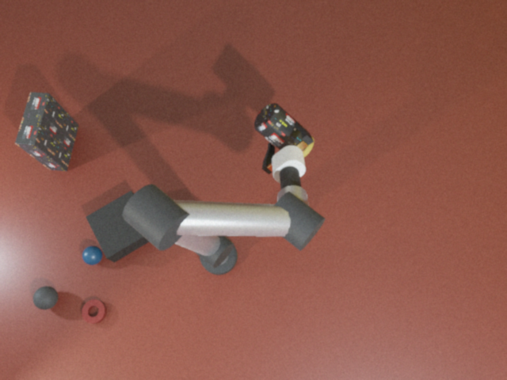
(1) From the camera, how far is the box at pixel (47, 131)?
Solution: 1.37 meters
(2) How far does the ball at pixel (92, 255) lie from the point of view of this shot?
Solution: 1.36 meters
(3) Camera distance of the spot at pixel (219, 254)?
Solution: 1.18 meters
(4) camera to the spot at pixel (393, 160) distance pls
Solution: 1.45 meters
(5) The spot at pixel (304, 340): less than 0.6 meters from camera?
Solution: No
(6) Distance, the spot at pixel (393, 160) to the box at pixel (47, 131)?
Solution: 1.04 meters
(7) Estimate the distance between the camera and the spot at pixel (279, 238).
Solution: 1.39 meters
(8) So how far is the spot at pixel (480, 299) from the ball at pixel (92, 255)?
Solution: 1.10 meters
